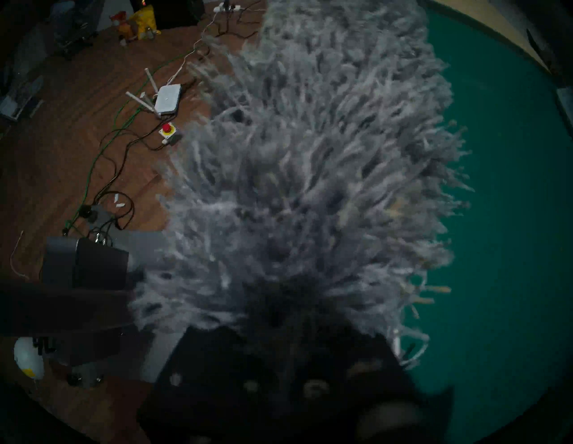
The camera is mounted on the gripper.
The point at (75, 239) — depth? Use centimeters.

49.3

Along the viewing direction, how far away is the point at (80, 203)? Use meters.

0.891

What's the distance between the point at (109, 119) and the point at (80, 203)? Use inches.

20.0

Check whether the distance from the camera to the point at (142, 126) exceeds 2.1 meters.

no

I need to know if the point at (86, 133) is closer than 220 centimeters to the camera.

yes

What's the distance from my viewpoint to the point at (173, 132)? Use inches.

38.8

